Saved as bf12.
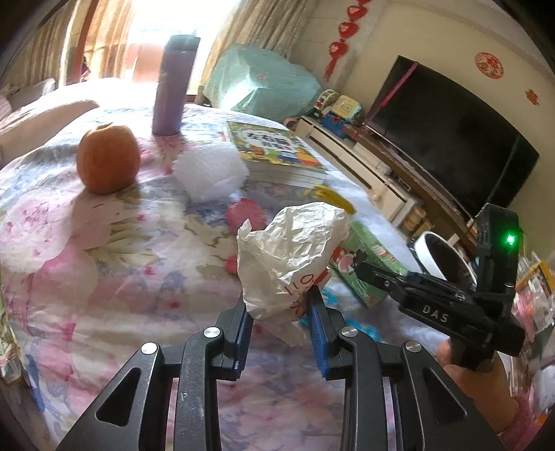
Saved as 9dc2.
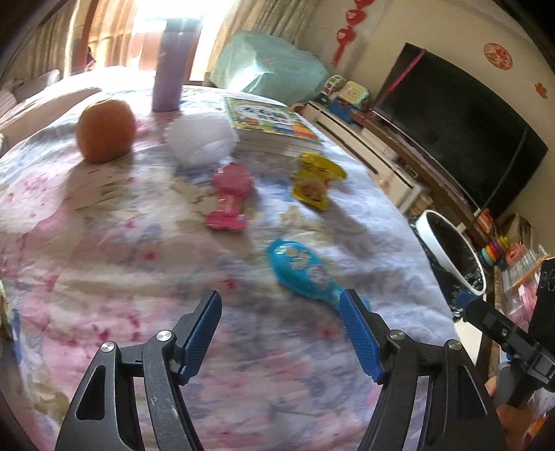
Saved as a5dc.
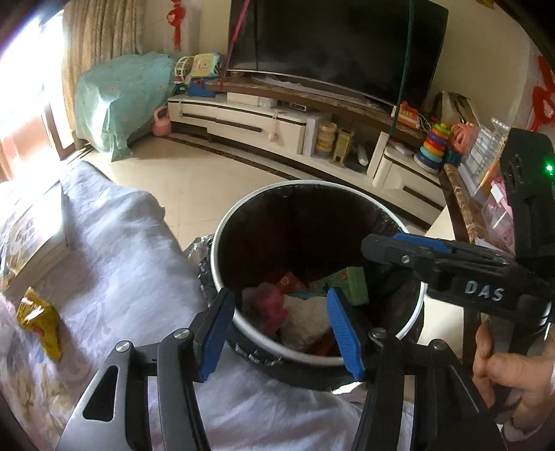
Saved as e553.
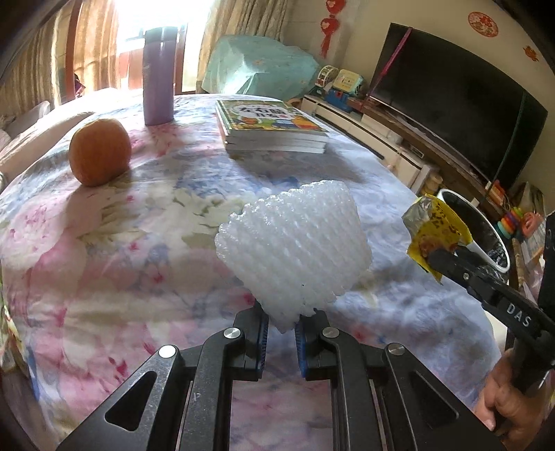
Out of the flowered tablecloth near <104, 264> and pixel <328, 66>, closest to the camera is the flowered tablecloth near <104, 264>.
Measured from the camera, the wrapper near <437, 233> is 14 cm away.
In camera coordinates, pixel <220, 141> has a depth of 28 cm.
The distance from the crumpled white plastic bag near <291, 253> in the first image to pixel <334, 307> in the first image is 11 cm.
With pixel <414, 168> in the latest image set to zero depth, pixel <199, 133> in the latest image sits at -71 cm.
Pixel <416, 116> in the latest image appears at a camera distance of 101 cm.
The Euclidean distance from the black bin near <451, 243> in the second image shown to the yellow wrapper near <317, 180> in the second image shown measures 36 cm.
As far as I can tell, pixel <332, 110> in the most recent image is 132 cm from the camera.
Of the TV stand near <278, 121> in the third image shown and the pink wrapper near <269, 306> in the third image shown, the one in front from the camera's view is the pink wrapper.
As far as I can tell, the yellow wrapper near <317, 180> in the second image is 23 cm from the camera.
